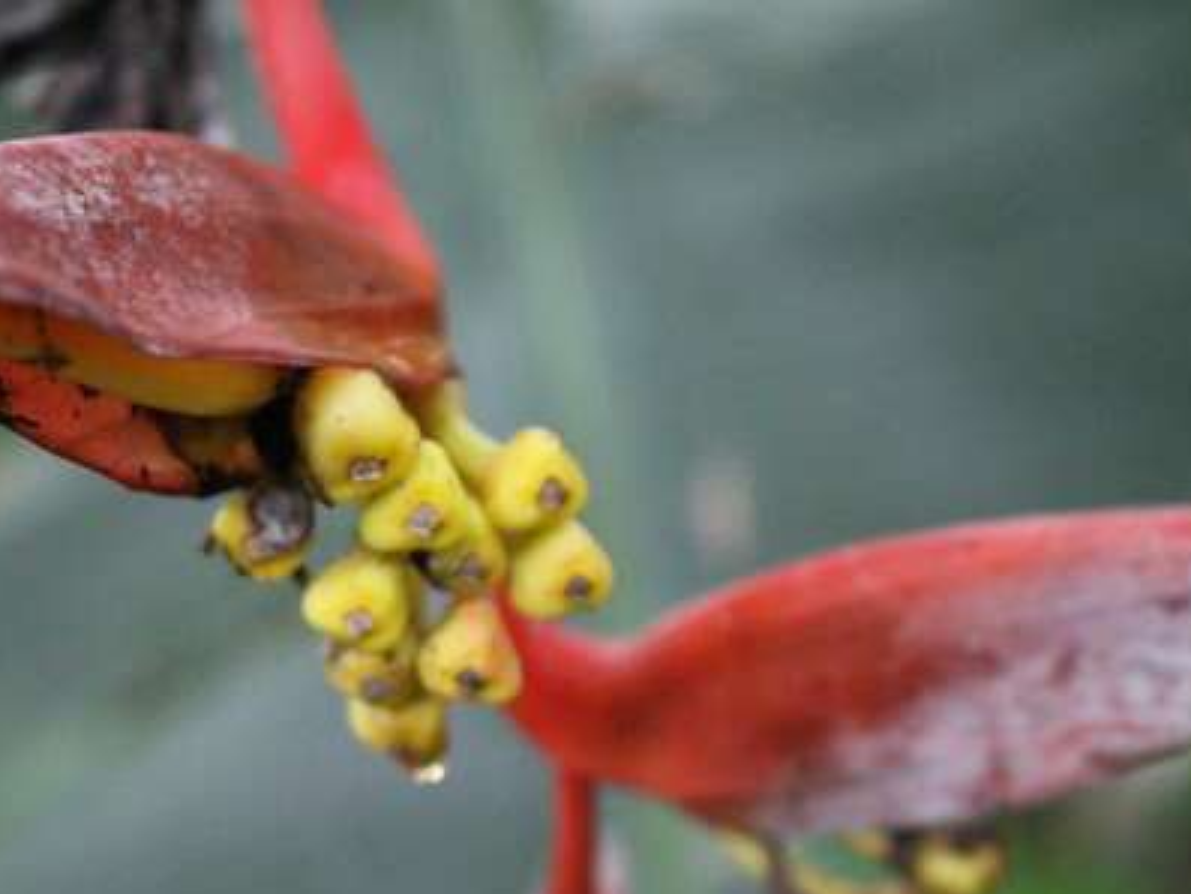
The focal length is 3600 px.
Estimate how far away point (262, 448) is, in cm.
31.2
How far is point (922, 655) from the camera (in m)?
0.34
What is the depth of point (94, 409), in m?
0.30
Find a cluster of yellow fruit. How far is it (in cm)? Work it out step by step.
Position in the image: (421, 550)
Edges: (370, 373), (439, 778)
Apparent size = sqrt((439 - 370)^2 + (778 - 373)^2) = 411 px
True size: about 3.6 cm
Distance = focal length * true size / apparent size = 3600 * 3.6 / 411 = 31.5 cm
